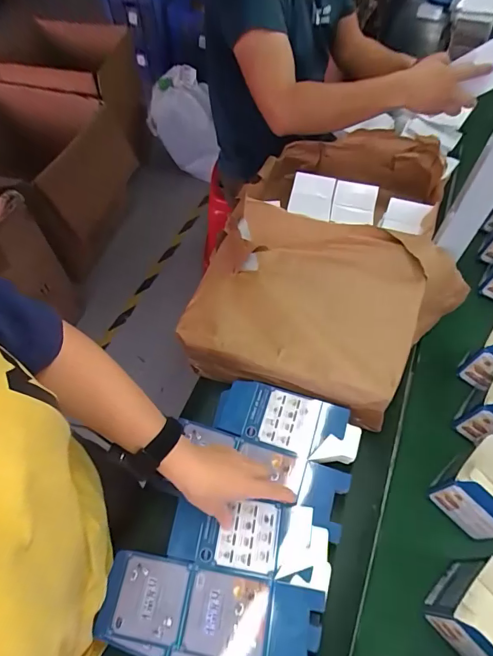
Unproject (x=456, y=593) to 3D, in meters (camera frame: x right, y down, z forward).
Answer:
(0.233, 0.295, 0.452)

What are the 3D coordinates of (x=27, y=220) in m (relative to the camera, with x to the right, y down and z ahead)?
(-0.607, -0.297, 1.084)

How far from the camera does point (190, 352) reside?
2.005 ft

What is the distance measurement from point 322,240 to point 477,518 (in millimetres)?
426

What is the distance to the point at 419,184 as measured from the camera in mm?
766

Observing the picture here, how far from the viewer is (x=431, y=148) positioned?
0.729m

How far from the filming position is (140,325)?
1530mm

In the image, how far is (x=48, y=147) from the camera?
141.4cm

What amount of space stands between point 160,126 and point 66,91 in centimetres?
46.2

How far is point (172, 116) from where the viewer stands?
170.7cm

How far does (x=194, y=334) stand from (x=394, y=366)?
0.280 m

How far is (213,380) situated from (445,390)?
377mm

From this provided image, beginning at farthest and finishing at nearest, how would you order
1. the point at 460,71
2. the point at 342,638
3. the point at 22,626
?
the point at 460,71
the point at 342,638
the point at 22,626

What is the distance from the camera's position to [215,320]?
596 mm

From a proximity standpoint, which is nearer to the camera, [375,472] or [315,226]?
[375,472]

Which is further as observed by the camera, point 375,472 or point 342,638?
point 375,472

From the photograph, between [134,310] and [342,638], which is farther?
[134,310]

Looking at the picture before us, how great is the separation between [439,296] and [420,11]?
113.5 cm

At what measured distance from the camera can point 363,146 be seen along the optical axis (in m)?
0.793

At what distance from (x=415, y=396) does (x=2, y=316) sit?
2.028 feet

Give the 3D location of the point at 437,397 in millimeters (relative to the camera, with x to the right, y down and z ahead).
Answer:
(312, 113, 662)

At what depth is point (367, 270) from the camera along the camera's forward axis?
0.619m

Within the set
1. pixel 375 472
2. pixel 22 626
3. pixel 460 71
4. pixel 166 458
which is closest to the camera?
pixel 22 626
